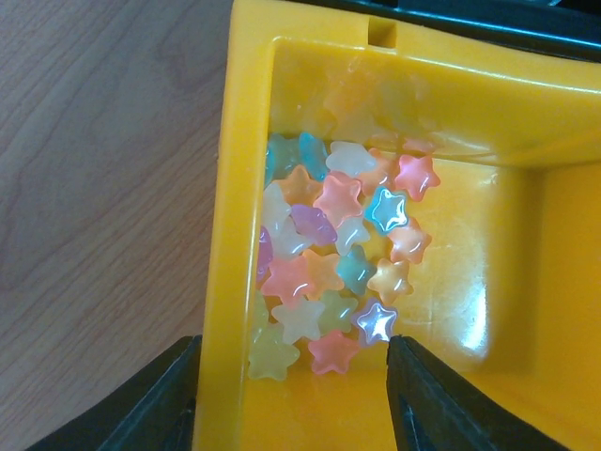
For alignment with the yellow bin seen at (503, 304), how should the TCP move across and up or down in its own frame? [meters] 0.099 meters to the right; 0.037 meters down
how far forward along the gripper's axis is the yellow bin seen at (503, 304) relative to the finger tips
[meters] 0.073 meters
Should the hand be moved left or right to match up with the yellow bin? right
